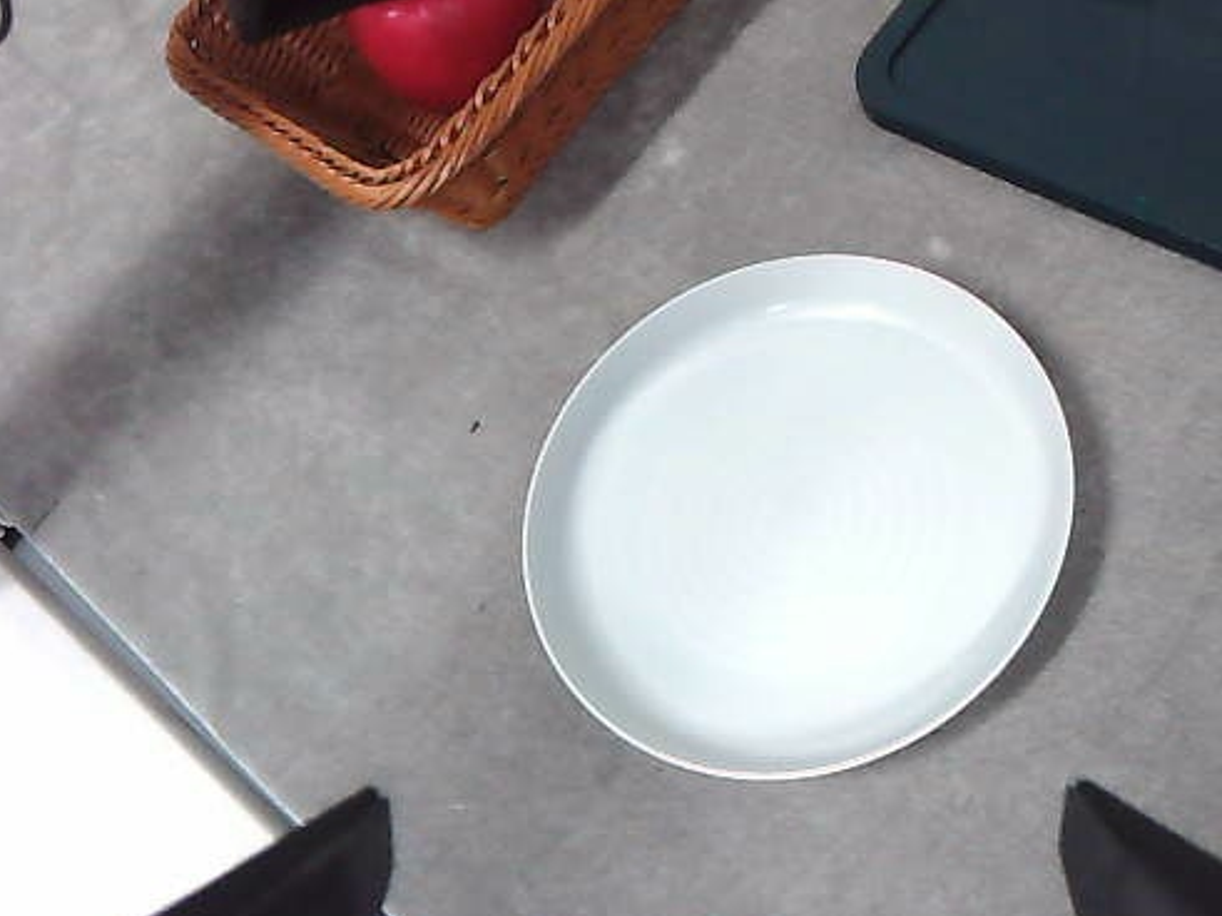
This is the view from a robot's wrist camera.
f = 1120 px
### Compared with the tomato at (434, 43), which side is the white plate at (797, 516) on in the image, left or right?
Right

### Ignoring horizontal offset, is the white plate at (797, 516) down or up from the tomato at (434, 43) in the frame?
Down

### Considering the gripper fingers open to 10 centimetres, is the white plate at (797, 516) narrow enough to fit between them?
No

